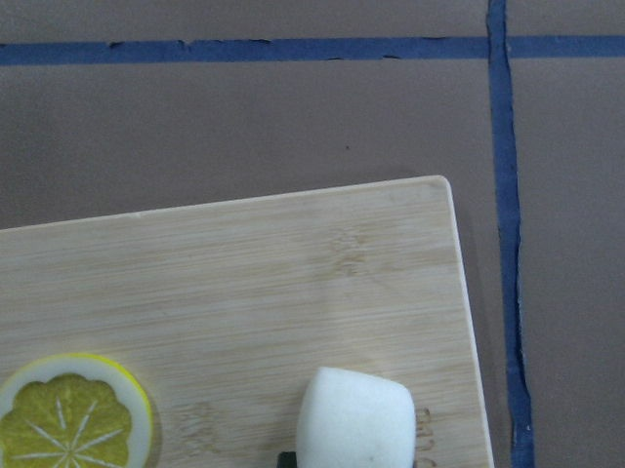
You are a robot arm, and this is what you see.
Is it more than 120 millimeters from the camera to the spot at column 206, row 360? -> Yes.
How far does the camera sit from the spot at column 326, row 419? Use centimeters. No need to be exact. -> Roughly 14 centimeters from the viewpoint.
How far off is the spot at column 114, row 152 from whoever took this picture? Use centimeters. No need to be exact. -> Estimated at 19 centimeters.
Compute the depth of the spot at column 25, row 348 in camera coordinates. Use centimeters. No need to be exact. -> Roughly 17 centimeters.
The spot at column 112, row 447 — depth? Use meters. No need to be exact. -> That's 0.16 meters.
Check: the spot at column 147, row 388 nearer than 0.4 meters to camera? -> Yes.
